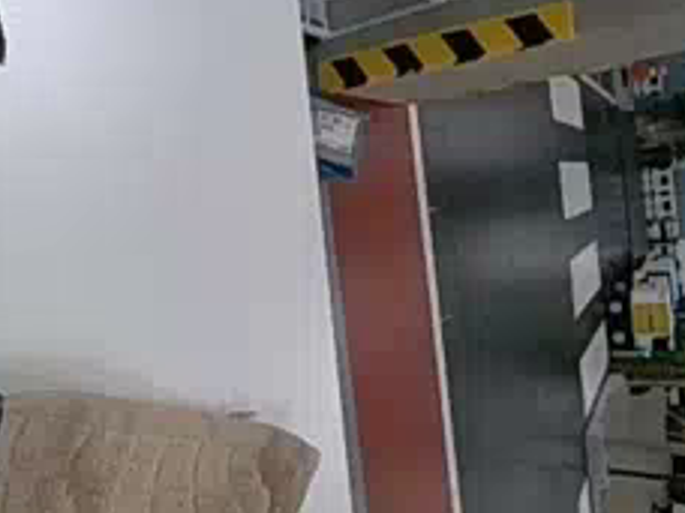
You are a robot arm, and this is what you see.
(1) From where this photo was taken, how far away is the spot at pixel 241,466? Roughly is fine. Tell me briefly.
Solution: From the lens, the spot at pixel 241,466 is about 0.4 m away.
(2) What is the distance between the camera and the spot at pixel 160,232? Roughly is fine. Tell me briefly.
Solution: In this image, the depth of the spot at pixel 160,232 is roughly 0.3 m.
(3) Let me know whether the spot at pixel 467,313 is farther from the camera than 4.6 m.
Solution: Nope
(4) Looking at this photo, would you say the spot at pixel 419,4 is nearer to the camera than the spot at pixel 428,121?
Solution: Yep
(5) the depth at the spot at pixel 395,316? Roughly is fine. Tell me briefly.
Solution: From the viewpoint of this photo, the spot at pixel 395,316 is 2.7 m away.
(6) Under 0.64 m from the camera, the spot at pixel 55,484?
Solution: Yep
